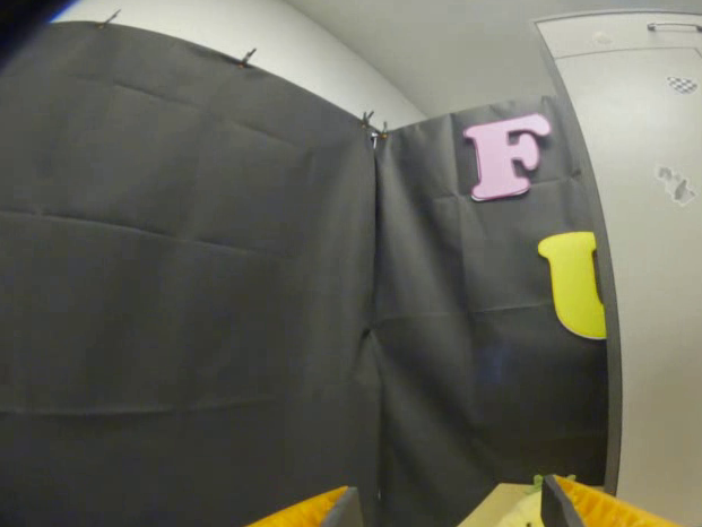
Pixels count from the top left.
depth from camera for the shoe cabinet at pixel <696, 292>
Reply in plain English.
The shoe cabinet at pixel <696, 292> sits about 10.4 inches away.
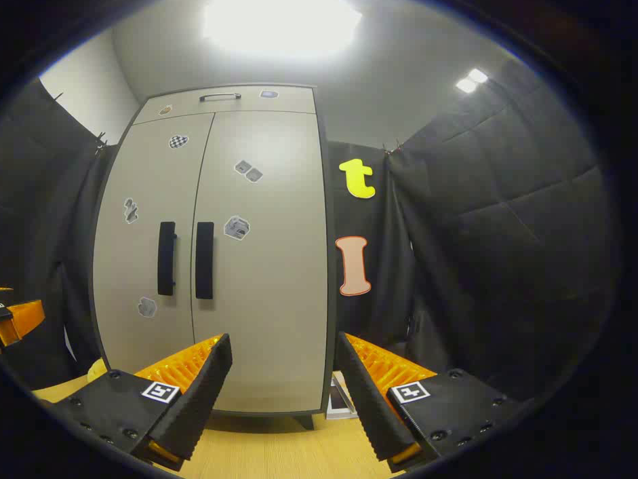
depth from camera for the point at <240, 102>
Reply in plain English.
The point at <240, 102> sits about 16.6 inches away.
